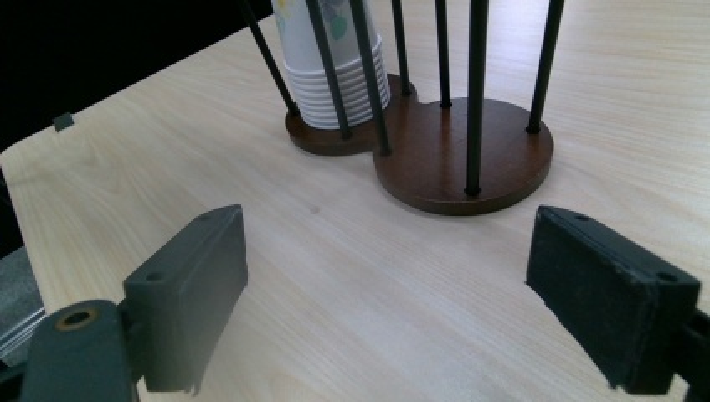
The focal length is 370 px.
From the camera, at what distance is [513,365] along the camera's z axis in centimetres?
13.9

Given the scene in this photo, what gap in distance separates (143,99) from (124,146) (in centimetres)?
10.8

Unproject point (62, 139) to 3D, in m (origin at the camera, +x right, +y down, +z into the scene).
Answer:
(-0.318, -0.066, 0.394)

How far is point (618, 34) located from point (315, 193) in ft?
0.950

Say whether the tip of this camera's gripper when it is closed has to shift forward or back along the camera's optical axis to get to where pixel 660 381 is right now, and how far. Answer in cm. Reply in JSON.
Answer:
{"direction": "back", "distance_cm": 5.4}

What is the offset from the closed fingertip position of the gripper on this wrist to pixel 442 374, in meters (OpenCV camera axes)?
(0.026, 0.062, 0.030)

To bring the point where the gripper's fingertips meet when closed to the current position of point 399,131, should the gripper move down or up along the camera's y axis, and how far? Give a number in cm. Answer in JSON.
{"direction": "up", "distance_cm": 5.4}

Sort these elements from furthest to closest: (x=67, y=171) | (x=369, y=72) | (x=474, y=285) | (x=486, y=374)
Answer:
(x=67, y=171) → (x=369, y=72) → (x=474, y=285) → (x=486, y=374)

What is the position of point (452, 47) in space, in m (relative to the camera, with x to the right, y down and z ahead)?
(0.096, -0.149, 0.353)

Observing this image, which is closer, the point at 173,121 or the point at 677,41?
the point at 677,41

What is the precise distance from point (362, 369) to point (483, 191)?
108 millimetres

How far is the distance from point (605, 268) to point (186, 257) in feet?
0.237

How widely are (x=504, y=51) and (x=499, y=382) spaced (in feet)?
0.947

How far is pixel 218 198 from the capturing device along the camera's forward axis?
0.257 m

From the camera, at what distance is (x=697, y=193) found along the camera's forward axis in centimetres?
17.7

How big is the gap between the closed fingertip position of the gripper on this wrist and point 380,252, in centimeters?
8.3

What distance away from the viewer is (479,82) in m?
0.146

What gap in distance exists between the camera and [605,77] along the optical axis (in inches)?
10.38

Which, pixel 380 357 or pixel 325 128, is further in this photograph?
pixel 325 128

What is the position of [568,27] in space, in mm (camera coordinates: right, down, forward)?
(197, -159, 331)

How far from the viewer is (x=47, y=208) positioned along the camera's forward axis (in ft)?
0.977

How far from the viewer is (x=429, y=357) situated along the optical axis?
0.148 m

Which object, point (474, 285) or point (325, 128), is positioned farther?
point (325, 128)

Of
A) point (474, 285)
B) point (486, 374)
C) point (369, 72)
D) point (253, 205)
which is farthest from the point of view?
point (253, 205)

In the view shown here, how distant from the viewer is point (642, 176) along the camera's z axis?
19.1 cm

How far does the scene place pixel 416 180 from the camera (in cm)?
21.1
